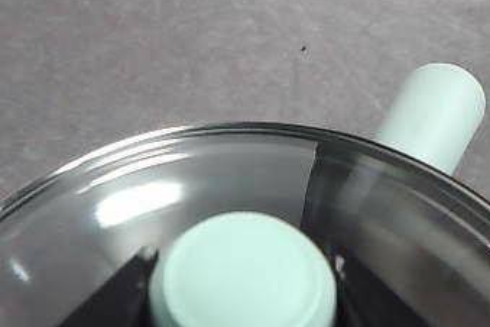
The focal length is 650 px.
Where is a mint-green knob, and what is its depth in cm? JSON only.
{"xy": [242, 288], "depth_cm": 10.3}
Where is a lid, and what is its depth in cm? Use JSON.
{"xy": [444, 251], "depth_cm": 16.4}
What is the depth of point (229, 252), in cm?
10.8
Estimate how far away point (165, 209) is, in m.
0.18
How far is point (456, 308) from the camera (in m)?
0.16
